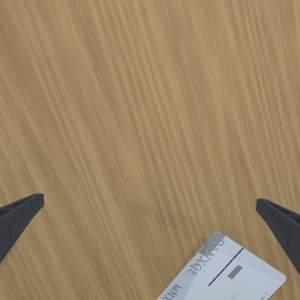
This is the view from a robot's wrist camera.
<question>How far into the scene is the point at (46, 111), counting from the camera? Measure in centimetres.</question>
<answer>Its depth is about 13.9cm.</answer>
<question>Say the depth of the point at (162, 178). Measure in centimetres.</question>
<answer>Approximately 14.7cm.</answer>
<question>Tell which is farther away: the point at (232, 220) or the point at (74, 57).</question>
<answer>the point at (232, 220)</answer>
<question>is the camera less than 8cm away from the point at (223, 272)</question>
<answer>nope</answer>
